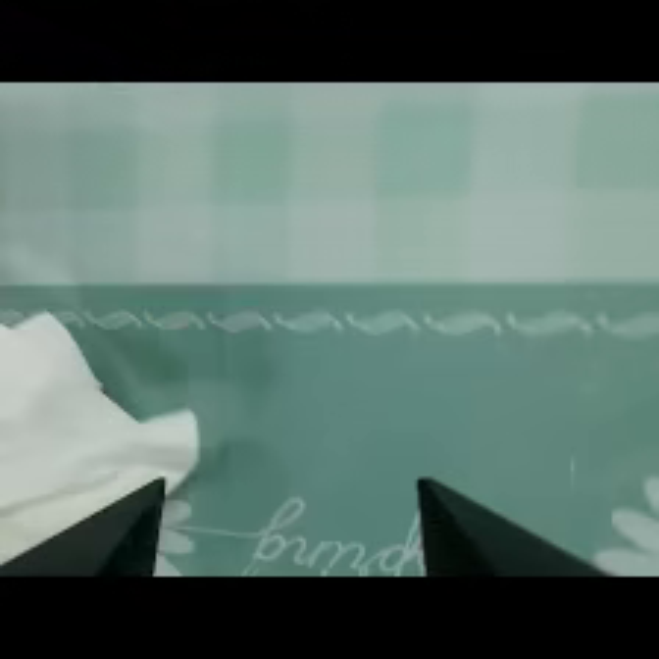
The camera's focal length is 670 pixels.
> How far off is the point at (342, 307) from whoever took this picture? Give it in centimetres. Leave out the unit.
33
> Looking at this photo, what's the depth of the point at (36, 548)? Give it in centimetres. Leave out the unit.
14
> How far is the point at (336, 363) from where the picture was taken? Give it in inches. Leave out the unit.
13
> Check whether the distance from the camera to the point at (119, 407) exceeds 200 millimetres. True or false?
True.
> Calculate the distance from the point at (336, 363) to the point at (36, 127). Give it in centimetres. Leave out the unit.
21
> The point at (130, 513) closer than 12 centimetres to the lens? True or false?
False.
